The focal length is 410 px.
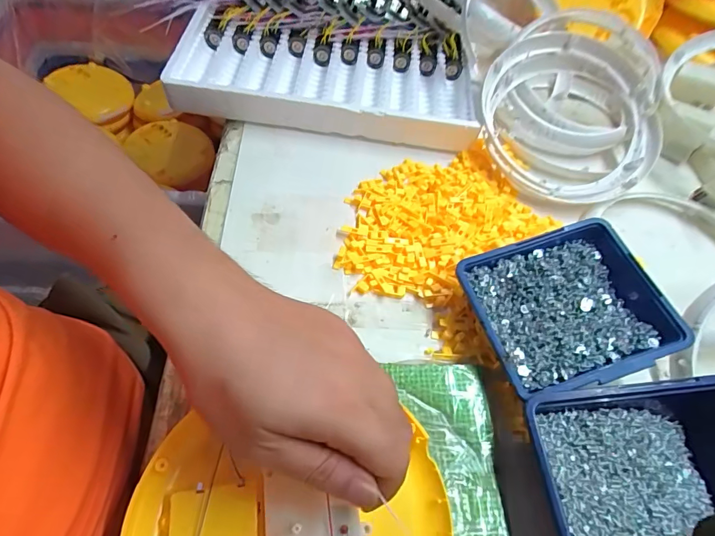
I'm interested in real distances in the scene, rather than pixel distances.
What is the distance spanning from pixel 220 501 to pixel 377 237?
245 millimetres

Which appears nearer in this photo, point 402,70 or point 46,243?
point 46,243

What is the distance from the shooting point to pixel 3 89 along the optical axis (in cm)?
24.9

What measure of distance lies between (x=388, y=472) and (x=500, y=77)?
0.44 meters

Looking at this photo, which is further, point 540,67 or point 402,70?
point 402,70

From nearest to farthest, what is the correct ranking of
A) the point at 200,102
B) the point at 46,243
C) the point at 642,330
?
the point at 46,243, the point at 642,330, the point at 200,102

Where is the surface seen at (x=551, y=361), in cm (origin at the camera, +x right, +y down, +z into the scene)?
(14.4, 6.9, 30.6)

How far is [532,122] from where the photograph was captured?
0.48 meters

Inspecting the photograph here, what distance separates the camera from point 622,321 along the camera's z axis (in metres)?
0.33

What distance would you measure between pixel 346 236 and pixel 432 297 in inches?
3.92

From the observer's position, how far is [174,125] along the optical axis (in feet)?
3.12

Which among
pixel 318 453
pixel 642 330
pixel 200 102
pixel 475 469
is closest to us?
pixel 318 453

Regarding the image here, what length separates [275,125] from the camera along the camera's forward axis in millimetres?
464

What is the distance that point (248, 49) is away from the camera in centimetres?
51.3

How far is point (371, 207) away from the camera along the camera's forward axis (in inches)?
16.20

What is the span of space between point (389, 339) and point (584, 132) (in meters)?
0.34

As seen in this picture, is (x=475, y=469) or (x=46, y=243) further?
(x=475, y=469)

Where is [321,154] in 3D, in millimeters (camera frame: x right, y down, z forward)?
(-39, -123, 447)

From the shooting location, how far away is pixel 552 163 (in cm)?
46.9

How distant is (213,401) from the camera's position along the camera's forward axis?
0.629 ft

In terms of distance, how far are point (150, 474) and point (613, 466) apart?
29.1 cm

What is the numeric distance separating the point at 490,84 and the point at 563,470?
0.39m

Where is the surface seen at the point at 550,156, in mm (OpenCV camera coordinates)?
(223, -129, 479)
